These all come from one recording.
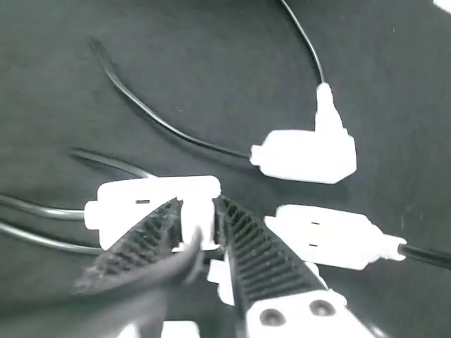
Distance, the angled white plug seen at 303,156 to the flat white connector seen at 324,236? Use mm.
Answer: 43 mm.
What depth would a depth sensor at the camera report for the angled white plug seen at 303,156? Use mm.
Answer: 170 mm.
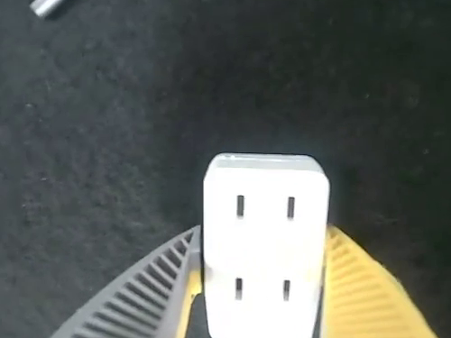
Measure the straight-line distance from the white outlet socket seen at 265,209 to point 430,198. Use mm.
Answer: 59 mm.
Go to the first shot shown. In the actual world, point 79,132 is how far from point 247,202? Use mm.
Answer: 106 mm.
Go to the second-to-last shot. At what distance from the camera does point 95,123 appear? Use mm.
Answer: 188 mm.
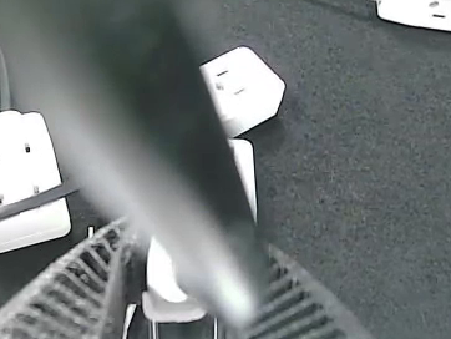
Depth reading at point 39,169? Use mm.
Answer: 196 mm.
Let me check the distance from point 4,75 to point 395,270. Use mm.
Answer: 175 mm.
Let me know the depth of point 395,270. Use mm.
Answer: 212 mm.
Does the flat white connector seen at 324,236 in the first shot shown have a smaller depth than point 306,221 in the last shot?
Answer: Yes.
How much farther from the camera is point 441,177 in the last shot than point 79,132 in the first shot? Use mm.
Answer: 45 mm.
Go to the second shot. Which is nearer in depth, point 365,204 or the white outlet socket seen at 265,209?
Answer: The white outlet socket seen at 265,209.
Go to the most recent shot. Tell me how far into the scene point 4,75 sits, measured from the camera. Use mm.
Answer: 236 mm.
